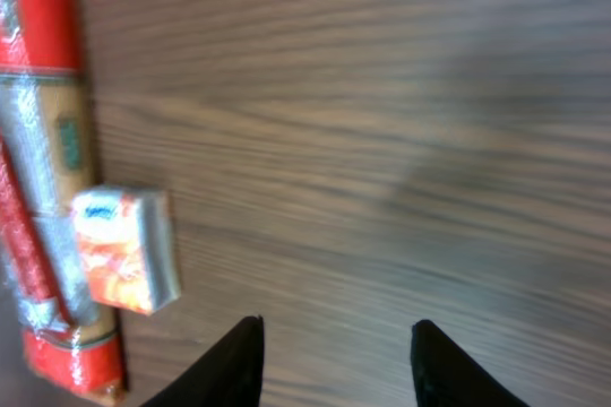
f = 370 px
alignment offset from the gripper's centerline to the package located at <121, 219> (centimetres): left 12.7 / down 2.5
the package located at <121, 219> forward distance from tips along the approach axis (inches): 4.5
